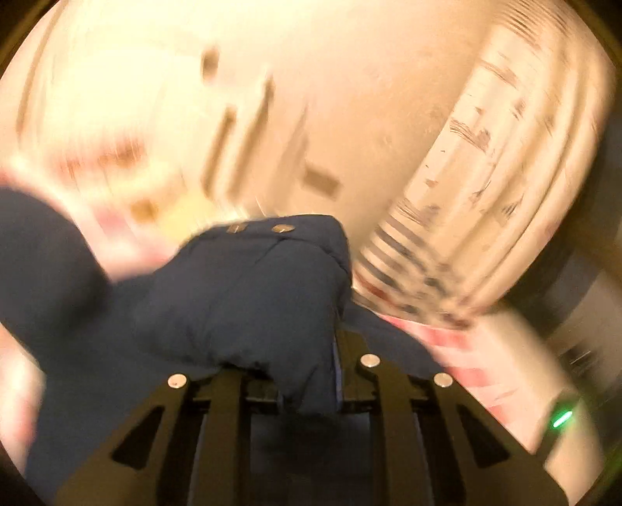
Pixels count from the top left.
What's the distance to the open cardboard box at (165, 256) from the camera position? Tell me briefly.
I'd need a view that shows the open cardboard box, and this one doesn't.
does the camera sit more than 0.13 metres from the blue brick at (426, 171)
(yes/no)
I don't see the blue brick anywhere in the frame.
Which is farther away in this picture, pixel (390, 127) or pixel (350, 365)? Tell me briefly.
As for pixel (390, 127) and pixel (350, 365), the farther away is pixel (390, 127).
